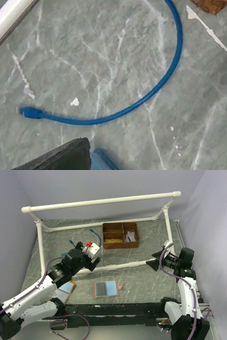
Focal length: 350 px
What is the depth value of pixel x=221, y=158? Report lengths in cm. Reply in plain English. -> 34.0 cm from the camera.
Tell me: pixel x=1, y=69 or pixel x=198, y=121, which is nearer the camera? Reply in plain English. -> It's pixel x=198, y=121.
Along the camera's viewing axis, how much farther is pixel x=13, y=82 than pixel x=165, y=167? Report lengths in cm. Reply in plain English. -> Just about 15.4 cm.
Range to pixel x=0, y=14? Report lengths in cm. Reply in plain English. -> The camera is 53.6 cm from pixel x=0, y=14.
